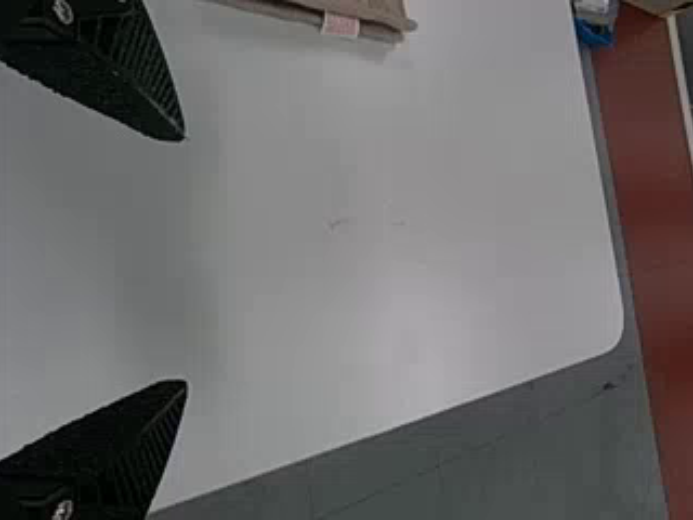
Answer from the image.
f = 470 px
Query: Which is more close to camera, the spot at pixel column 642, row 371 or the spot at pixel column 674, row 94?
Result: spot at pixel column 642, row 371
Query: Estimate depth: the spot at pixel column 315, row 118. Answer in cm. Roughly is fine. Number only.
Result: 31
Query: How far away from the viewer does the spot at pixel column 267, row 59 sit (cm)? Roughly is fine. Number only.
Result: 30
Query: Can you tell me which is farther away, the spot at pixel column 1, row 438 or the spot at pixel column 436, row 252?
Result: spot at pixel column 436, row 252
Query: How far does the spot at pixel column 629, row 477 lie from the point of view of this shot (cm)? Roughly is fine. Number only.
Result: 177
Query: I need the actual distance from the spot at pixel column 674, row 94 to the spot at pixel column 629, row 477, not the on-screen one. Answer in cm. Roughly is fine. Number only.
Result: 198
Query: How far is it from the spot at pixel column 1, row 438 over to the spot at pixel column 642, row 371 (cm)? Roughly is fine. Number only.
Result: 225
